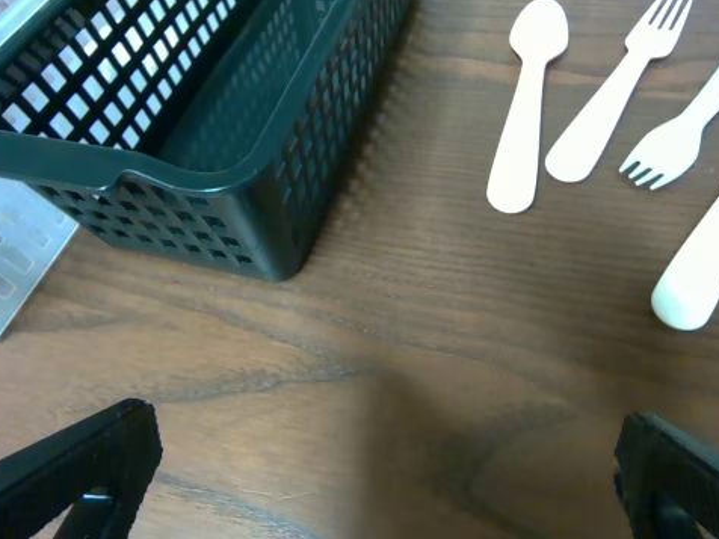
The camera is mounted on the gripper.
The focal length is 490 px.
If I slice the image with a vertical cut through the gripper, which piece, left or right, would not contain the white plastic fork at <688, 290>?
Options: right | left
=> left
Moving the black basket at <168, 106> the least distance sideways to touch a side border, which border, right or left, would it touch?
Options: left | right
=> left
